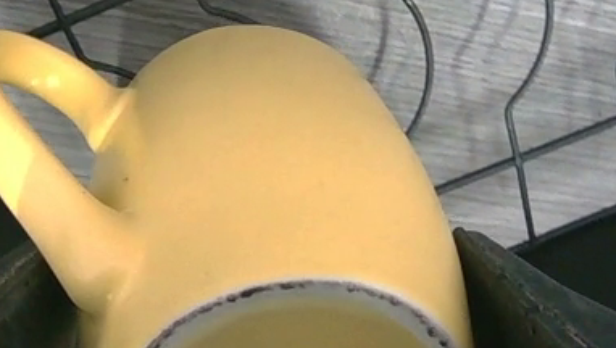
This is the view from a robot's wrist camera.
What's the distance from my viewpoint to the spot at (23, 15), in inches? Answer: Somewhere near 7.7 in.
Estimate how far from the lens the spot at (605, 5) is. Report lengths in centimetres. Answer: Roughly 22.6 cm.
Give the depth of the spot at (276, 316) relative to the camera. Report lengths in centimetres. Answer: 9.8 cm or so.
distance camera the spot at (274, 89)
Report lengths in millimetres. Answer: That's 131 mm.
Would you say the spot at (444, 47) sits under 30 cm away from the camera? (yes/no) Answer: yes
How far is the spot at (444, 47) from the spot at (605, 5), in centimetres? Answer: I'd say 5.4 cm.
